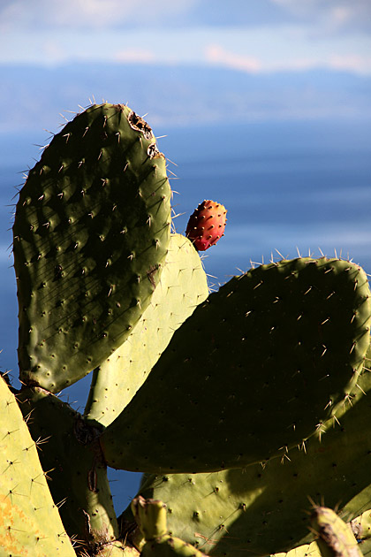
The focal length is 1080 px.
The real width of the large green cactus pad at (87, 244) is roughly 17 cm.
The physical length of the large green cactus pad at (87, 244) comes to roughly 33 cm.
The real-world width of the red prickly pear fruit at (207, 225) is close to 5 cm.
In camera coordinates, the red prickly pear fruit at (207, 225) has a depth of 149 cm.
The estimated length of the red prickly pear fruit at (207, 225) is 7 cm.
